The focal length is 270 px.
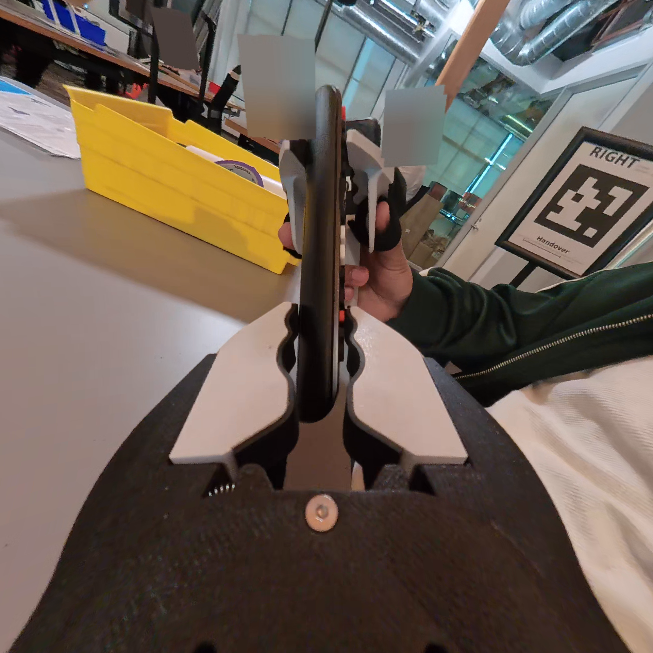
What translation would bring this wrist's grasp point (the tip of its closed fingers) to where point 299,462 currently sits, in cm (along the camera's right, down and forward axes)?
(-1.8, 10.5, 4.8)

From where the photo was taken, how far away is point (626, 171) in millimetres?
639

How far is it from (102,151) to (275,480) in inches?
15.82

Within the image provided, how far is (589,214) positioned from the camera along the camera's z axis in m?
0.687

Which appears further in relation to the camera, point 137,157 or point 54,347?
point 137,157

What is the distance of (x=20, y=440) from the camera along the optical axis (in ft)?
0.445

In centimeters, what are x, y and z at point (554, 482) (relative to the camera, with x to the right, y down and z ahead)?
(16.3, 11.2, 19.6)

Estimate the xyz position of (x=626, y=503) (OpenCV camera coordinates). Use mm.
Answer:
(198, 116, 181)

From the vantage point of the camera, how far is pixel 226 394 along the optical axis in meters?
0.079

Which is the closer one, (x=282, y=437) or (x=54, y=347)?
(x=282, y=437)

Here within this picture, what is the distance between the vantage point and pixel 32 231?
0.820 feet

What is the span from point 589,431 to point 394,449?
25.9 cm

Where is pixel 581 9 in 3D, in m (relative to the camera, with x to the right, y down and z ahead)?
(2.116, -2.633, 2.274)

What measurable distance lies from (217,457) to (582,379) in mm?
331

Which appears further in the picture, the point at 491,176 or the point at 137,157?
the point at 491,176

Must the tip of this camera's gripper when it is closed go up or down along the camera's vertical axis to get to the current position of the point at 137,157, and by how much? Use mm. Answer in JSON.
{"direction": "up", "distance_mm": 187}

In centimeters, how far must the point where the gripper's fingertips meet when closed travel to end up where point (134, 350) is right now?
15.5

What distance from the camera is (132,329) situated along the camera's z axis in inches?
8.50

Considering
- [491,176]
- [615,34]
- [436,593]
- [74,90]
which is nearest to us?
[436,593]

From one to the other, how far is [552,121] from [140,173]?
4.270m

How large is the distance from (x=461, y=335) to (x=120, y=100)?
0.530m

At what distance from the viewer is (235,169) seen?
411 mm

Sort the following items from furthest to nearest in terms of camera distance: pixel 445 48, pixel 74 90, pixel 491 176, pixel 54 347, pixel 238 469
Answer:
pixel 491 176 → pixel 445 48 → pixel 74 90 → pixel 54 347 → pixel 238 469

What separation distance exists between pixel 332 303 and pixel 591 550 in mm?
215

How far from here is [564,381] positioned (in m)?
0.273

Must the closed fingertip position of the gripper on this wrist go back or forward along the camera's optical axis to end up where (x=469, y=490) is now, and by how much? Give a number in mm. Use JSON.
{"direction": "back", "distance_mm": 87}

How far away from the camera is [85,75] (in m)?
2.135
